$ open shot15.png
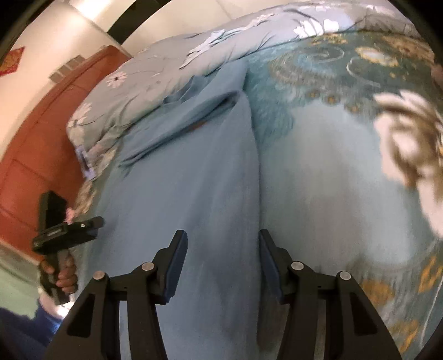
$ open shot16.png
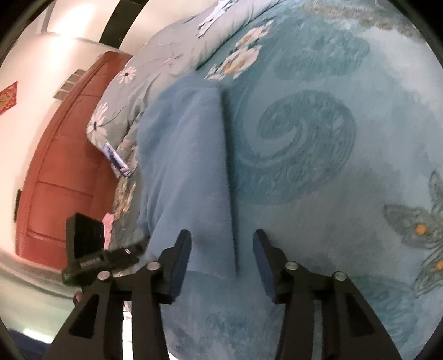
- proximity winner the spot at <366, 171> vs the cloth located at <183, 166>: The spot at <366, 171>
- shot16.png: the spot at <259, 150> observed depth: 14 cm
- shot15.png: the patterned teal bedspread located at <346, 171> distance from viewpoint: 10 cm
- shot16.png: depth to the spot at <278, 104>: 14 cm
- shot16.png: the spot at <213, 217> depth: 14 cm
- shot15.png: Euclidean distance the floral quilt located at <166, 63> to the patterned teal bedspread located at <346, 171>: 109 cm
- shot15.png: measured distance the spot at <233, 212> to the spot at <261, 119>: 12 cm
